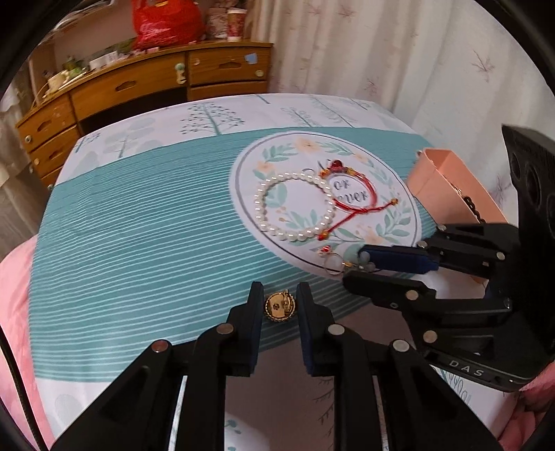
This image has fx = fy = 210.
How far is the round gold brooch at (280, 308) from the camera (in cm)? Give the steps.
Actual span ~ 1.8 cm
Edges: (275, 292), (284, 321)
Apparent span = sqrt((284 - 275)**2 + (321 - 292)**2) = 30 px
Distance from the camera = focal length * actual span / apparent span = 210 * 1.8 / 30 = 12.6 cm
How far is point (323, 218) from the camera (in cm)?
16.9
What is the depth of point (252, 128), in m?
0.245
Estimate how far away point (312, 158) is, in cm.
22.2
